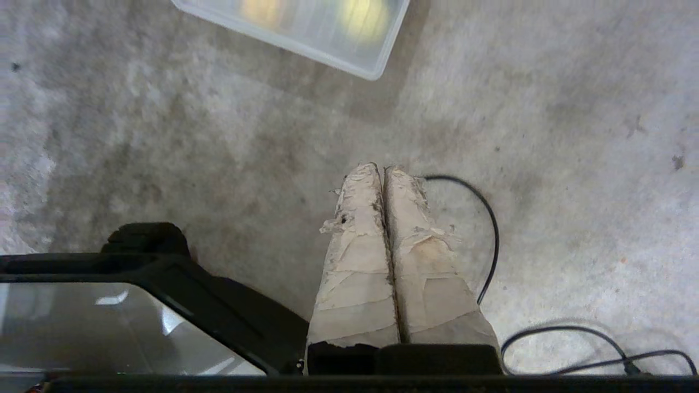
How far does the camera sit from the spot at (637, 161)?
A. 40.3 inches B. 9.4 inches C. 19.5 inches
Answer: C
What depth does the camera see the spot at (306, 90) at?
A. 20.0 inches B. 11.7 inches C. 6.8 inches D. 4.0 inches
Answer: A
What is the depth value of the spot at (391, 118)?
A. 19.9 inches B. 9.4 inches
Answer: A
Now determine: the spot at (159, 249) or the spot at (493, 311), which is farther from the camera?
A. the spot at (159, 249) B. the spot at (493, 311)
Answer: B
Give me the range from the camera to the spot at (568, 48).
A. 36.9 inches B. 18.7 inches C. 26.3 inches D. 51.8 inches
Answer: B
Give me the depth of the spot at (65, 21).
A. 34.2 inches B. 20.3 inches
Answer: B
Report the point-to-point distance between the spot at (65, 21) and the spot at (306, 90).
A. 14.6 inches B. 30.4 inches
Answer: A
